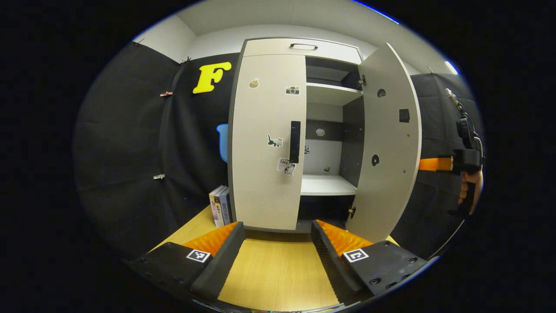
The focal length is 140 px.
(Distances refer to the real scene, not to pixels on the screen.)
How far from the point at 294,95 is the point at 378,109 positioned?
290 mm

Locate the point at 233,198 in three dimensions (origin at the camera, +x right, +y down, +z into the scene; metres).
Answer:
(-0.172, 0.182, 0.514)

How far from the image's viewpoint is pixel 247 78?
16.88 inches

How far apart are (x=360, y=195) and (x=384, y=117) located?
334mm

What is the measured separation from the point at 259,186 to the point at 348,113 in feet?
1.912

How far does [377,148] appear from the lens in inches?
14.12

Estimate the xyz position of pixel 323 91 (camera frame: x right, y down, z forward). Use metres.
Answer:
(0.194, -0.313, 0.499)

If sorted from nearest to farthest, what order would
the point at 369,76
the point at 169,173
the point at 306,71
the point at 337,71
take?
the point at 369,76
the point at 337,71
the point at 306,71
the point at 169,173

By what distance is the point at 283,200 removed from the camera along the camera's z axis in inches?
19.56

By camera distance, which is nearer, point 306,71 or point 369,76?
point 369,76

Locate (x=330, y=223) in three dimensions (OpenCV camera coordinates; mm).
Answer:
(259, 361, 566)

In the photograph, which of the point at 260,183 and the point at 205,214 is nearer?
the point at 260,183

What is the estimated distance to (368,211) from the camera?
371 millimetres

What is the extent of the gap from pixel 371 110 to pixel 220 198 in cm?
77.6

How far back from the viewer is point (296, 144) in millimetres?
421

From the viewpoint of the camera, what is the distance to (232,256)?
9.1 centimetres

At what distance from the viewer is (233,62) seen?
76.6 cm

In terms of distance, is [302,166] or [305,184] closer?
[302,166]

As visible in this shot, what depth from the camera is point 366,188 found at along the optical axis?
1.358 feet

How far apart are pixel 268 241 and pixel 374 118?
2.514 ft

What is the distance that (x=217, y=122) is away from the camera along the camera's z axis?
84.4 centimetres

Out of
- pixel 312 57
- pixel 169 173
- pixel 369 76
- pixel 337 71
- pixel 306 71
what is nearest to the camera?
pixel 369 76

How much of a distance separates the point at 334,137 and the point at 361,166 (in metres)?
0.300
